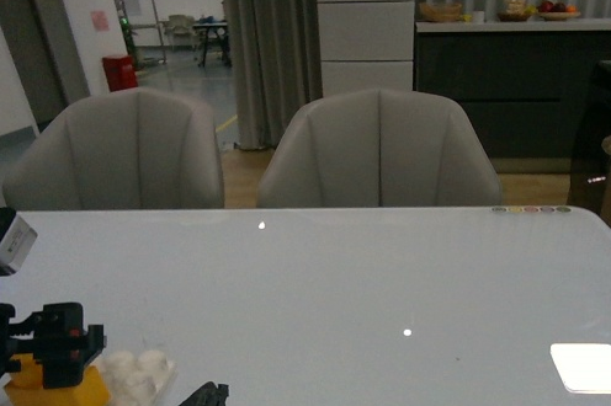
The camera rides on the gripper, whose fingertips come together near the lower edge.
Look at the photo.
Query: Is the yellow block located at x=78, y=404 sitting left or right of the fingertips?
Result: Left.
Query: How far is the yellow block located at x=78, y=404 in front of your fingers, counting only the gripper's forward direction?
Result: 8 inches.
